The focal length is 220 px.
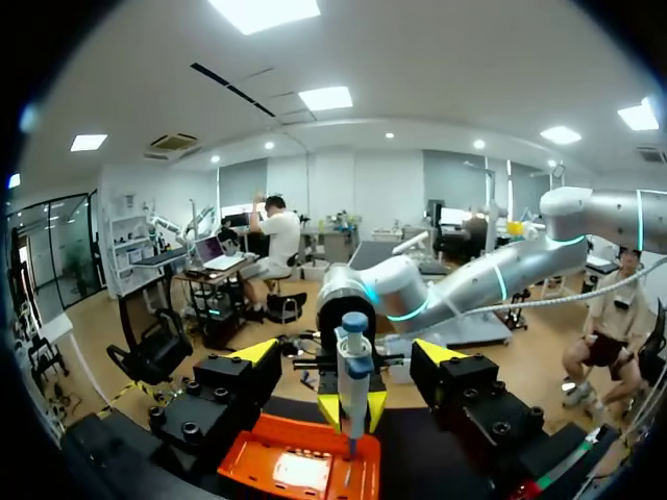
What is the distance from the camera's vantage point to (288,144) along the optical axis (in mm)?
3945

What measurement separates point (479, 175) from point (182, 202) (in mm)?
7132

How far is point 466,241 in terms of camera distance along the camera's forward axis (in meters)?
3.943

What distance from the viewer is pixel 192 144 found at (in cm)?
290.5

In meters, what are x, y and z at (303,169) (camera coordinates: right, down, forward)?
(-0.956, -2.167, 4.873)

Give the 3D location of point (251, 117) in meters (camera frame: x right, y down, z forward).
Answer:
(-1.357, -2.108, 2.539)

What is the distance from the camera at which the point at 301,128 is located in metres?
3.099

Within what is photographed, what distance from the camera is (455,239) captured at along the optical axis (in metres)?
3.962

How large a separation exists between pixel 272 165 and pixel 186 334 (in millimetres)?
4853

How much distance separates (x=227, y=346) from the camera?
178.9cm

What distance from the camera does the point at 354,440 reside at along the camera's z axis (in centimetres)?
17.7

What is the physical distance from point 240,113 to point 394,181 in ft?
11.436

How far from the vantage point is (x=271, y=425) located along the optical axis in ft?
1.054

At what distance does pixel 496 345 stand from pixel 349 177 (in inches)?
167.21

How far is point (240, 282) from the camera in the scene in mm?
2257

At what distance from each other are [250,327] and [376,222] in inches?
142.73

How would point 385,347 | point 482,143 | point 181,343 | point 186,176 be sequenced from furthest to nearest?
point 186,176, point 482,143, point 385,347, point 181,343

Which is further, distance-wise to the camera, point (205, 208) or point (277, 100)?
point (205, 208)

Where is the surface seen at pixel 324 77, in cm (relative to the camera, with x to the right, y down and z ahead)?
(-20.9, -195.5, 175.5)

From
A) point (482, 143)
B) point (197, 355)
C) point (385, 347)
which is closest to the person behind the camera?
point (385, 347)

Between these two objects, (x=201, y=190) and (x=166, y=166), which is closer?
(x=166, y=166)

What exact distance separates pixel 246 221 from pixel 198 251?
144.64 inches

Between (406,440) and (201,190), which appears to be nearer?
(406,440)
